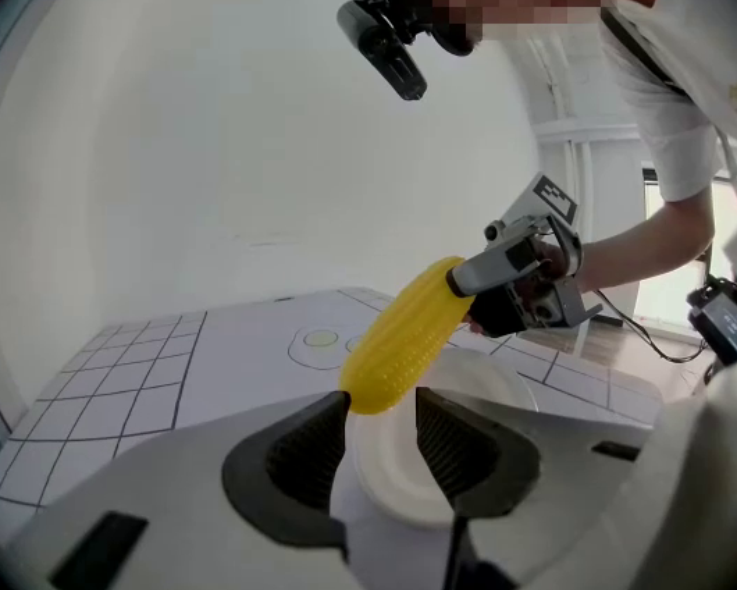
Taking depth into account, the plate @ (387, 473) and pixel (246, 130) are 56.3 cm apart.
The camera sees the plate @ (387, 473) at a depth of 9.1 cm.
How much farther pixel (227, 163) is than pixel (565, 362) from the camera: 14.4 cm.
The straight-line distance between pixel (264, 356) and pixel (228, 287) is 25.1 cm.
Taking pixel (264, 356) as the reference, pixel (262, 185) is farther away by 15.8 cm.
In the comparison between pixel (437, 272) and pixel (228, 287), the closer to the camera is pixel (437, 272).
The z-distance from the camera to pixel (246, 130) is 33.3 cm.
